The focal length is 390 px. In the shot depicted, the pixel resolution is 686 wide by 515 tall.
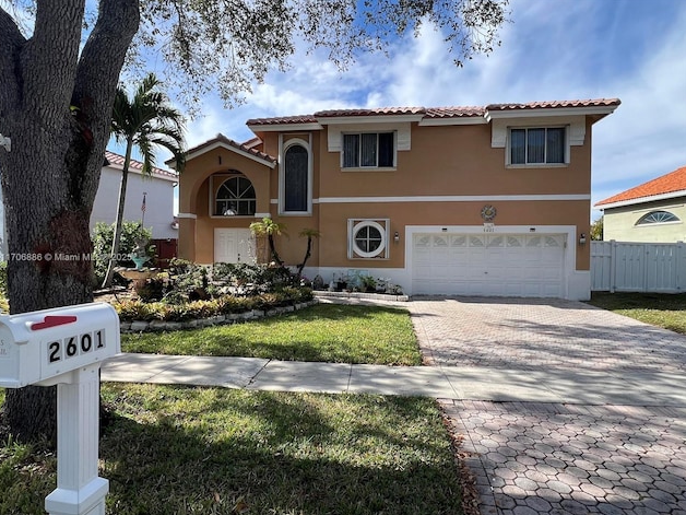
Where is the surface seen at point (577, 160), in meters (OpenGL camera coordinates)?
(8.32, 3.45, -13.87)

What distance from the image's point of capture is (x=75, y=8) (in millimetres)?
3196

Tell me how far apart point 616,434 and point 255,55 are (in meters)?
8.10

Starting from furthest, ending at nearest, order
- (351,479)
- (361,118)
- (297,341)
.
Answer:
(361,118), (297,341), (351,479)

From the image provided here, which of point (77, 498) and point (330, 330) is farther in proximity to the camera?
point (330, 330)

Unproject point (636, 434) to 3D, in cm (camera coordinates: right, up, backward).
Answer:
(286, -173, -381)

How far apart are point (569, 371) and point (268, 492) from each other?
16.5ft

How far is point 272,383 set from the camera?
5.02 m

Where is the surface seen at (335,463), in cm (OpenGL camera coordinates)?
(-6, -167, -316)

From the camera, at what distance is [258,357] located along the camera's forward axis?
20.4ft

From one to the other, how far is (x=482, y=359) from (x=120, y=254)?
15.6 meters

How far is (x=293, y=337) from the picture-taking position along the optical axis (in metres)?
7.46

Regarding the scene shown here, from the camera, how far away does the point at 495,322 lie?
9.95 meters

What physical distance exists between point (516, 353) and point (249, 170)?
1199cm

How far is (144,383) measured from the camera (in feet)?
16.2

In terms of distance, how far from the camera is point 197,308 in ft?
28.1

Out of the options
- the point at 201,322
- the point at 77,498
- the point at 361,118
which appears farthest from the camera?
the point at 361,118

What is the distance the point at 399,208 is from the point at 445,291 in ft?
11.9

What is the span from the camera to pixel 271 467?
3.08m

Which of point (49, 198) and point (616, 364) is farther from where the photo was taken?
point (616, 364)

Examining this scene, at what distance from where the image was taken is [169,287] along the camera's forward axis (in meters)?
10.5

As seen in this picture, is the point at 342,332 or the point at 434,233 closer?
the point at 342,332

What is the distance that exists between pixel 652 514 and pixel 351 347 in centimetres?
459
